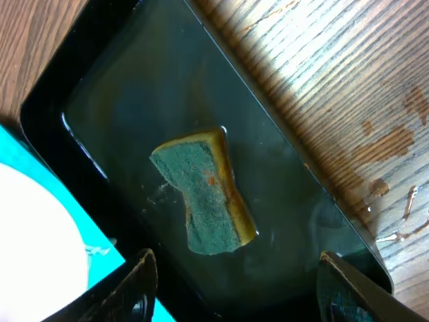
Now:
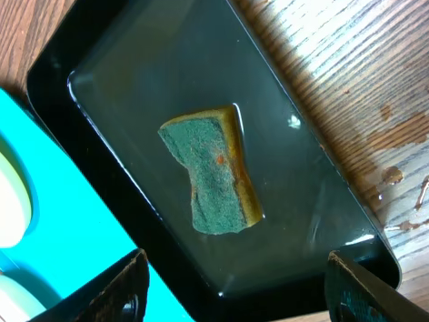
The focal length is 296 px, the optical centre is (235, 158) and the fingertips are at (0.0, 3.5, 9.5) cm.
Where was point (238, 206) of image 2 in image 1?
[231, 225]
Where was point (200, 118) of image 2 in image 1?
[189, 142]
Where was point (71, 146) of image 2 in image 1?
[66, 176]
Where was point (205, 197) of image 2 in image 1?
[199, 219]
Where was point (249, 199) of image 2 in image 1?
[242, 218]
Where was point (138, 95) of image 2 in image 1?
[129, 123]
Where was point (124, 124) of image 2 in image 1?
[117, 151]
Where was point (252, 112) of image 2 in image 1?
[239, 134]
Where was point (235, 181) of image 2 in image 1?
[227, 200]
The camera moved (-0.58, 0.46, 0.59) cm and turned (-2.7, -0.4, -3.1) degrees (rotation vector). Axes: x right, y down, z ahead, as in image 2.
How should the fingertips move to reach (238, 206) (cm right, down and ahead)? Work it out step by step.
In image 1: (231, 225)
Lens distortion: small
Without the rotation = (231, 225) rotated by (2.7, 0.4, 3.1) degrees = (230, 210)
Shift in x = 230 − 238 = -8 px, too small to triangulate
Depth by eye ≈ 21.9 cm
Right of the camera = (x − centre x) × depth / focal length = (238 − 235) × 21.9 / 296 = 0.2 cm
Down from the camera = (y − centre y) × depth / focal length = (206 − 158) × 21.9 / 296 = 3.6 cm
From the fingertips = (right, down, depth) − fingertips = (0.2, 3.6, 21.9) − (0.0, 3.5, 9.5) = (0.2, 0.1, 12.4) cm
Is that point where the fingertips would close? no
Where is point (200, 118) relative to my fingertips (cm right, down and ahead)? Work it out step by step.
In image 1: (189, 142)
Lens distortion: small
Without the rotation = (189, 142) rotated by (2.7, 0.4, 3.1) degrees = (192, 126)
Shift in x = 192 − 200 = -8 px, too small to triangulate
Depth by eye ≈ 20.4 cm
Right of the camera = (x − centre x) × depth / focal length = (200 − 235) × 20.4 / 296 = -2.4 cm
Down from the camera = (y − centre y) × depth / focal length = (118 − 158) × 20.4 / 296 = -2.8 cm
From the fingertips = (right, down, depth) − fingertips = (-2.4, -2.8, 20.4) − (0.0, 3.5, 9.5) = (-2.4, -6.3, 10.9) cm
Is that point where the fingertips would close? no
